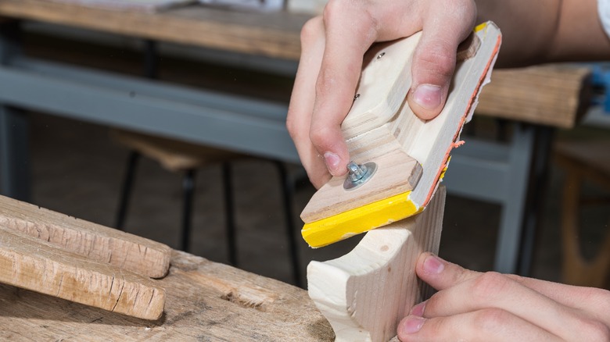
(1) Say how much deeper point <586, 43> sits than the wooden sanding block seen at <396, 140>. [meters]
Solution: 0.307 m.
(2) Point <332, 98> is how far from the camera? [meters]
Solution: 0.679 m.
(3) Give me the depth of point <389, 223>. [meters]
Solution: 0.637 m.
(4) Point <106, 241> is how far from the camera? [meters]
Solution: 0.677 m.
